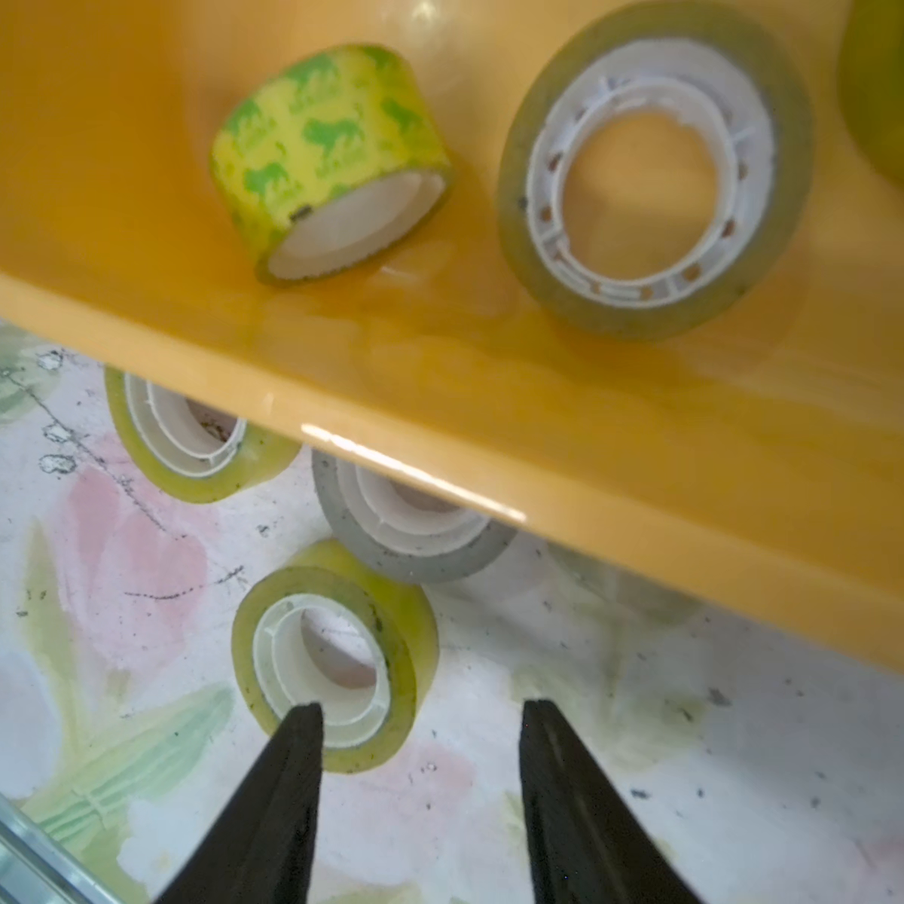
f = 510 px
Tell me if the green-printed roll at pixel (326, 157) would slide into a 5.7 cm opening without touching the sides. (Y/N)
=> Y
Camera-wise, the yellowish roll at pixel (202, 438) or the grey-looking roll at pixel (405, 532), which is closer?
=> the grey-looking roll
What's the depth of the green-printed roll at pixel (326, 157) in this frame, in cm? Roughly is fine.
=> 7 cm
